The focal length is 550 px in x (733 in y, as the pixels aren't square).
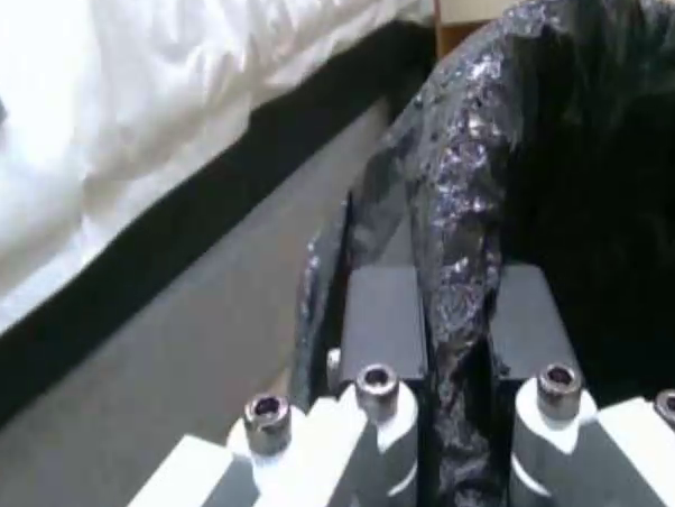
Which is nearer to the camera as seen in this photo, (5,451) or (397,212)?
(397,212)

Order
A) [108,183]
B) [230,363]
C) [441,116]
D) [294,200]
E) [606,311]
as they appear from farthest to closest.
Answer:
1. [294,200]
2. [230,363]
3. [108,183]
4. [606,311]
5. [441,116]

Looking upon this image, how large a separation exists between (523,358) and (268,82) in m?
0.715

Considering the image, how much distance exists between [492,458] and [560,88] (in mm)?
86

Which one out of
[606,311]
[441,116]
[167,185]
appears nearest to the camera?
[441,116]

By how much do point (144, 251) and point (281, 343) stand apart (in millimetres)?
282

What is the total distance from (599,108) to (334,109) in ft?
2.858

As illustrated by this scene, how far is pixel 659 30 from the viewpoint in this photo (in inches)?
6.18

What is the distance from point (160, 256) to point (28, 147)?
225mm

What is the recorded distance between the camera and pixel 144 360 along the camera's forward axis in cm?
64.4

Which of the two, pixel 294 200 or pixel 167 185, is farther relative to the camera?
pixel 294 200

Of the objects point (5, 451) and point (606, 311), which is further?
point (5, 451)

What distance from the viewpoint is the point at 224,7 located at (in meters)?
0.664

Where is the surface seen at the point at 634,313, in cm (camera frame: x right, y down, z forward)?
(10.7, 1.6, 18.9)

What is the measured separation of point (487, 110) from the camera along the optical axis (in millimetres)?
119

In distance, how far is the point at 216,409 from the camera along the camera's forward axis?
74.6cm

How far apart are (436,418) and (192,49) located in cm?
58.6

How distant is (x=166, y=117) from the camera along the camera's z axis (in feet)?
1.955

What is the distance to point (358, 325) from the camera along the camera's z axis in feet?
0.347

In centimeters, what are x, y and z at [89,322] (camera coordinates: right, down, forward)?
(-24.5, 5.2, 57.2)

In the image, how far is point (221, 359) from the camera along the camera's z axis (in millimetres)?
747

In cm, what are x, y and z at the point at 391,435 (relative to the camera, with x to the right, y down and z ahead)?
(0.9, 2.2, 8.7)

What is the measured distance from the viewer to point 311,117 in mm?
929
